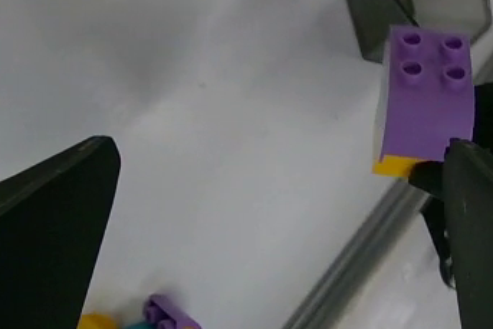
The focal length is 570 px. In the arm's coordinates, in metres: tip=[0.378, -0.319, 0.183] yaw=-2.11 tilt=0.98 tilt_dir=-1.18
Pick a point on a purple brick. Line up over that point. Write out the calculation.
Purple brick: pixel (427, 88)
Where the gripper would land: (53, 84)
Offset right in the image ~ 0.086 m
Offset up in the image ~ 0.007 m
Image right, in the arm's axes = (cos(yaw), sin(yaw)) = (cos(-2.11), sin(-2.11)) = (-0.513, -0.858)
Image up, in the arm's axes = (-sin(yaw), cos(yaw)) = (0.858, -0.513)
Move = offset right * image right + offset up * image up = 0.086 * (-0.513, -0.858) + 0.007 * (0.858, -0.513) = (-0.038, -0.077) m
Target = tip + move = (0.378, -0.319) + (-0.038, -0.077) = (0.340, -0.396) m
Distance to move = sqrt((-0.038)**2 + (-0.077)**2) = 0.086 m
Lined up already (within 0.02 m)? 0.086 >= 0.02, so no
